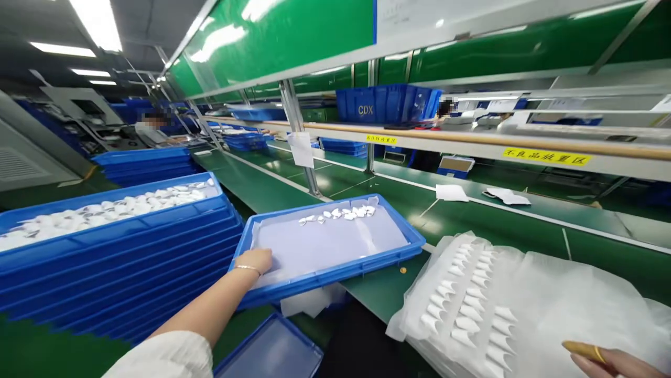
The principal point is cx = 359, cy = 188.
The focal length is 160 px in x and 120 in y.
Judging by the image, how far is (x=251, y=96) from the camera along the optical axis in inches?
77.94

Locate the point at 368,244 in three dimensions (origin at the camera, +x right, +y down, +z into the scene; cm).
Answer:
(3.0, 25.5, 56.3)

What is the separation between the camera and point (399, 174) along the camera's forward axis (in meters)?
2.916

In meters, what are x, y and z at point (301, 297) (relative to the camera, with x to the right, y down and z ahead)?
(-0.283, 0.691, 0.788)

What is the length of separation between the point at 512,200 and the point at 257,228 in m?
1.313

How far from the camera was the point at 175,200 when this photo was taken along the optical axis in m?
0.689

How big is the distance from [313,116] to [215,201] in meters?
0.715

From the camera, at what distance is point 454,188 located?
1.077 m

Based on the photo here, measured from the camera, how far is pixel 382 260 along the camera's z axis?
48.8cm

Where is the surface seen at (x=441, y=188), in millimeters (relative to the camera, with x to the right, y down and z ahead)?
(540, -7, 1083)

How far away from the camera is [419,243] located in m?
0.500

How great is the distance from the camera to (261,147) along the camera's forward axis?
2202mm

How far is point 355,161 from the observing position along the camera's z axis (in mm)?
1907

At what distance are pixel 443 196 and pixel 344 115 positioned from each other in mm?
820

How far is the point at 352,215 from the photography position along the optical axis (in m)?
0.710
